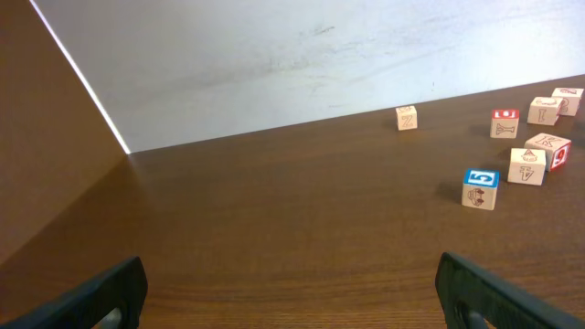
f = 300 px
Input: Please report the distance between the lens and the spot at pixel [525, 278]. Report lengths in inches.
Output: Its depth is about 9.4in.
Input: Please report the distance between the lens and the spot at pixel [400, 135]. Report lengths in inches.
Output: Its depth is about 19.0in.
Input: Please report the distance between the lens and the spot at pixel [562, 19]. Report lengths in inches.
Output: Its depth is about 18.9in.
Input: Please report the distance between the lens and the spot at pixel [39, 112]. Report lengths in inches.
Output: Its depth is about 21.2in.
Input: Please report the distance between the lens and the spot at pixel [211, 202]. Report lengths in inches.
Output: Its depth is about 17.7in.
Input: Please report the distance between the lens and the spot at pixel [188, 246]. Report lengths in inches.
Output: Its depth is about 14.8in.
